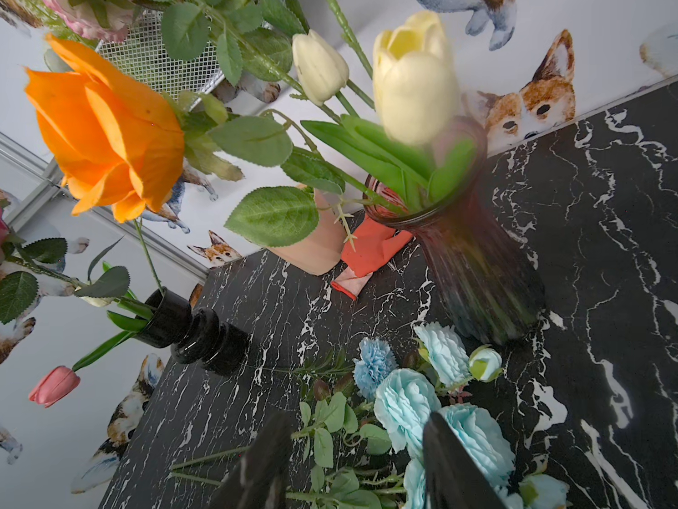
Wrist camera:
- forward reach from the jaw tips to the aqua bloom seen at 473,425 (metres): 0.108
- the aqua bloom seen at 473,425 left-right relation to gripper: right
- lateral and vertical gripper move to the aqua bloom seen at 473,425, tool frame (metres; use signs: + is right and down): 0.097, 0.148
